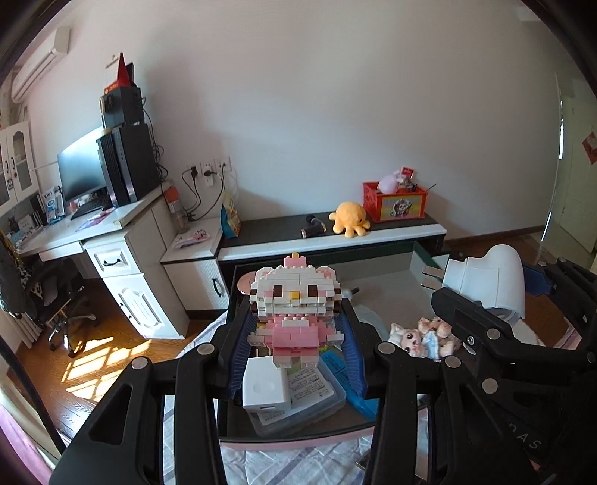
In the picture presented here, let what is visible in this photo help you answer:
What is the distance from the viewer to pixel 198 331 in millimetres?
1132

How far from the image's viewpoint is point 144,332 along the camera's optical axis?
1040 millimetres

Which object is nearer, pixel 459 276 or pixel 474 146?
pixel 459 276

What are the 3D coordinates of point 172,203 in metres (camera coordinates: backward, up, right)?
(-1.093, 0.226, -0.644)

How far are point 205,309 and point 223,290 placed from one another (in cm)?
20.4

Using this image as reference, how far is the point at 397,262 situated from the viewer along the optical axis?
0.338 meters

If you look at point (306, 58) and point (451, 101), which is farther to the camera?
point (451, 101)

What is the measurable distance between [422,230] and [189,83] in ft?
4.754

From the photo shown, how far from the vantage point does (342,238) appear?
1062 millimetres

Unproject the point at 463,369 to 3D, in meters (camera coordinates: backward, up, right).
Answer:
(-0.056, -0.044, 0.060)

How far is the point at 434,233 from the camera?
102.3 centimetres

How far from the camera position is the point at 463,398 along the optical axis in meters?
0.047

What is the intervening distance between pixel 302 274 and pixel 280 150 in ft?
3.800

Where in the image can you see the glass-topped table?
(299,435)

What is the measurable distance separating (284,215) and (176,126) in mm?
813

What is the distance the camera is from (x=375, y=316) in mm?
250

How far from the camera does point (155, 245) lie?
950 millimetres

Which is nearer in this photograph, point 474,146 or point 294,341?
point 294,341
